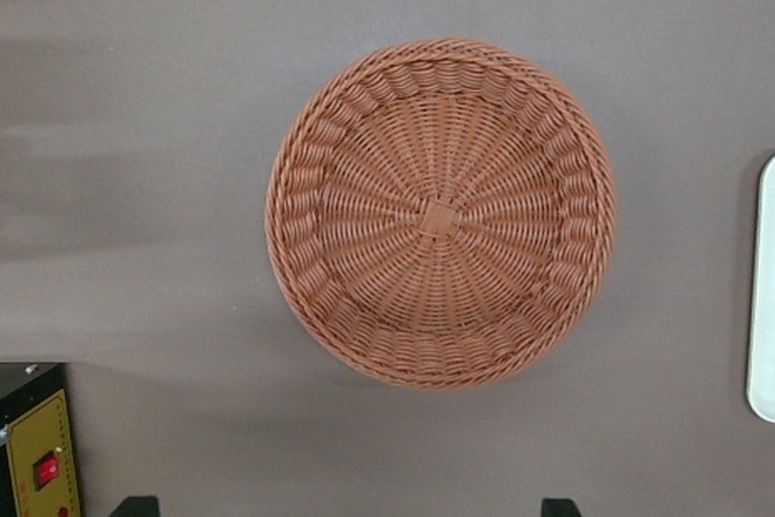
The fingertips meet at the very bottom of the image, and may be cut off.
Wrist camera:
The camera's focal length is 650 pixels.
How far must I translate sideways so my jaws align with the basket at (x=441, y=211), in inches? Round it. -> Right: 2 inches.
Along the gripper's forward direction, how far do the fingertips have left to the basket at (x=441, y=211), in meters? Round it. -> 0.43 meters.
